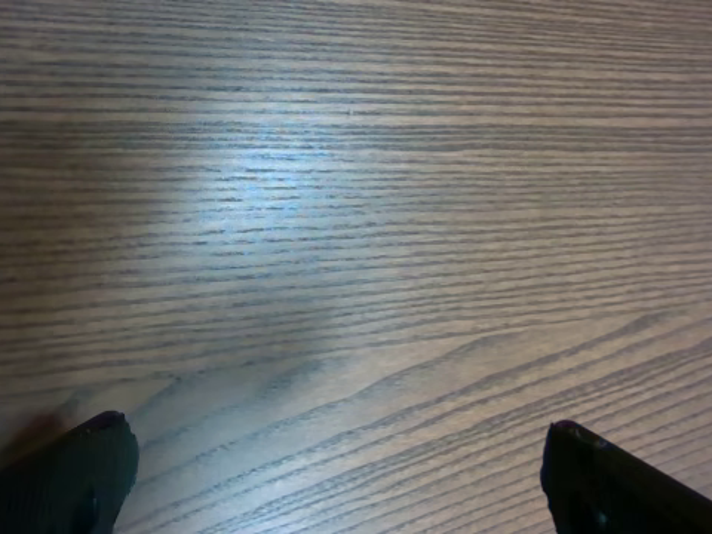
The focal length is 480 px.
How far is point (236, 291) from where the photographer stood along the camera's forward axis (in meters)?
0.178

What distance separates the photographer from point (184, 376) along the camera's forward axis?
17.6 centimetres

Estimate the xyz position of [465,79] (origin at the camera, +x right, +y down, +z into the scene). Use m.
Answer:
(0.044, -0.077, 0.199)

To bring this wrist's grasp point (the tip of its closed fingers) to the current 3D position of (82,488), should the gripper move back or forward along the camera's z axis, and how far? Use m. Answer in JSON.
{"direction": "back", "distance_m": 0.019}

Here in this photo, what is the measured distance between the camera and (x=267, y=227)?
0.179 metres

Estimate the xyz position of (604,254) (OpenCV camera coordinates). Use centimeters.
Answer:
(12.0, -0.6, 23.7)

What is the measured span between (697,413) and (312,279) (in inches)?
9.57

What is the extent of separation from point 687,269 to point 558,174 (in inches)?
3.97

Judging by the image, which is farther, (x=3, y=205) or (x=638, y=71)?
(x=638, y=71)

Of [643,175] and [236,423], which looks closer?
[236,423]

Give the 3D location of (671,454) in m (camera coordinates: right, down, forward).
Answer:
(0.178, 0.106, 0.275)

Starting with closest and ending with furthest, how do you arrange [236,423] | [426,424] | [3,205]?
1. [3,205]
2. [236,423]
3. [426,424]

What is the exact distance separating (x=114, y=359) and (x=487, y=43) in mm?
190

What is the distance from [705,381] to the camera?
0.906 feet

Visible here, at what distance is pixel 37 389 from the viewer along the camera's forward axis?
159 millimetres

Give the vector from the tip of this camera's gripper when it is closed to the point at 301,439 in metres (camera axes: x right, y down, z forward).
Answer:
(-0.018, 0.037, 0.100)

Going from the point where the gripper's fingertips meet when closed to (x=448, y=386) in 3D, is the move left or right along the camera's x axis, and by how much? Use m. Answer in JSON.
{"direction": "right", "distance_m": 0.045}

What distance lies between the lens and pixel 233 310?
0.179 meters

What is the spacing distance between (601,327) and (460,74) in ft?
0.465

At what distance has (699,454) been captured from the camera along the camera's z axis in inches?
11.16

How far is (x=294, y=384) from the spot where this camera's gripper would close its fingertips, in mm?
99

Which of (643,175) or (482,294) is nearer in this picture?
(482,294)

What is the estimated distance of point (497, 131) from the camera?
0.207 metres

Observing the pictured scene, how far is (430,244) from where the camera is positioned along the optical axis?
0.204 meters

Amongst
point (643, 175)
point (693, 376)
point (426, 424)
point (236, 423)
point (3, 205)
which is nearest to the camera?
point (3, 205)

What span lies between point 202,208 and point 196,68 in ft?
0.156

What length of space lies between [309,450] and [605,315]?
159mm
